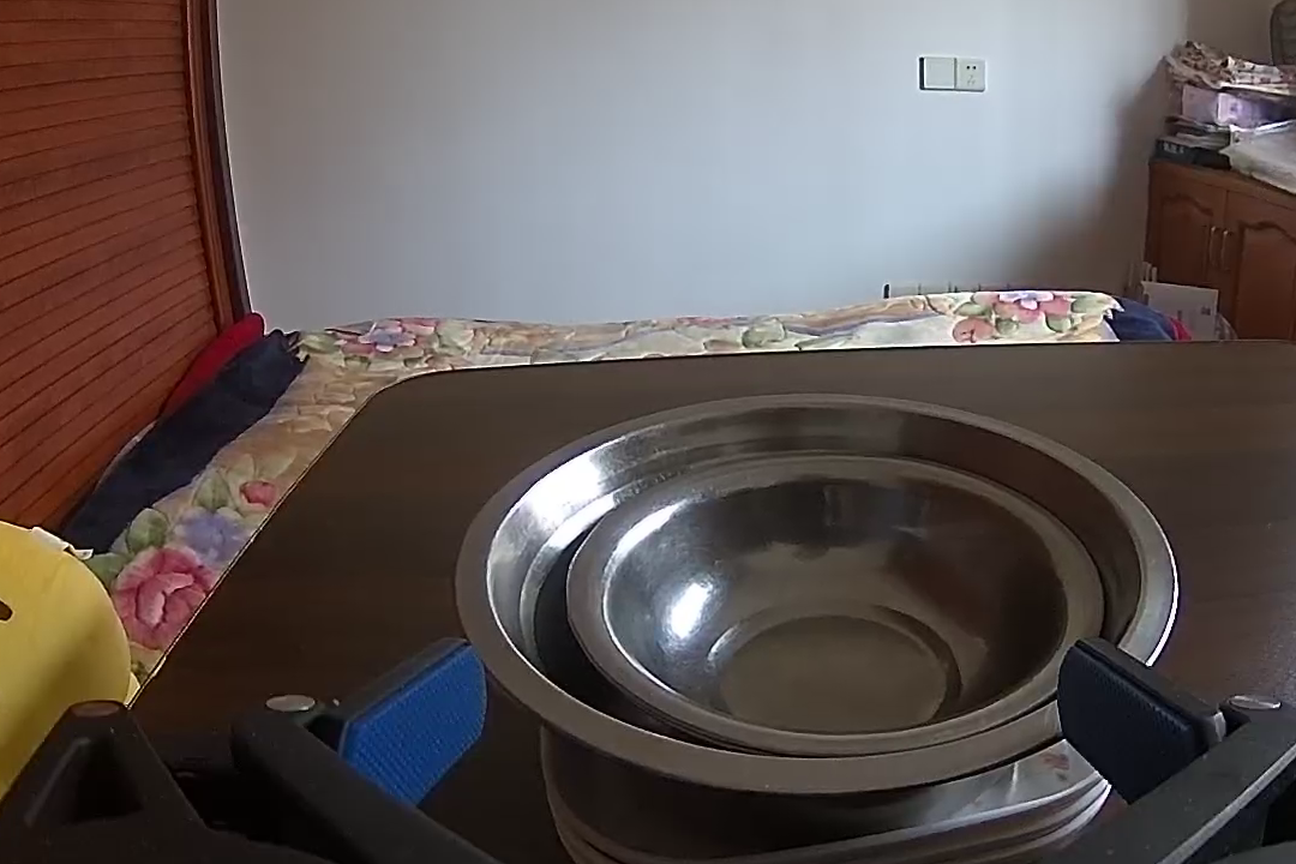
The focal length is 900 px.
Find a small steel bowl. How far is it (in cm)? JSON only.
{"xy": [792, 603], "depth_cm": 25.0}
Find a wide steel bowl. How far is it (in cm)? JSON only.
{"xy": [519, 549], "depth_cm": 21.6}
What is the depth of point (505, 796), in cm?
23.8
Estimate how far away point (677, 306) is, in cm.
230.3
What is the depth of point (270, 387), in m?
1.119
